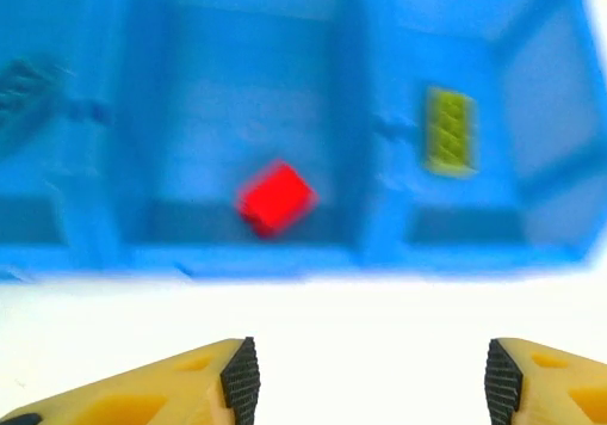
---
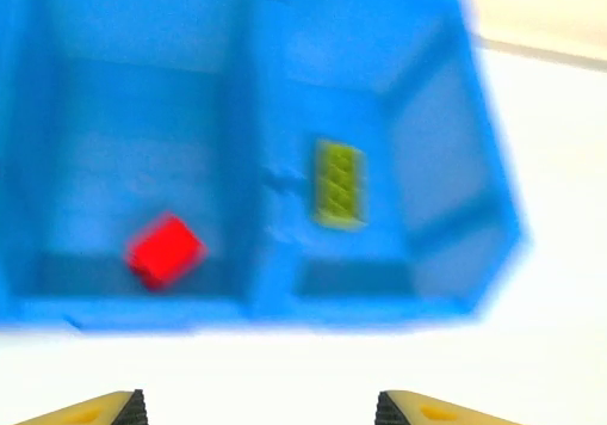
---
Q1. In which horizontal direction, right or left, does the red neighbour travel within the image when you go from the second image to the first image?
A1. right

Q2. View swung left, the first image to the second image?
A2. no

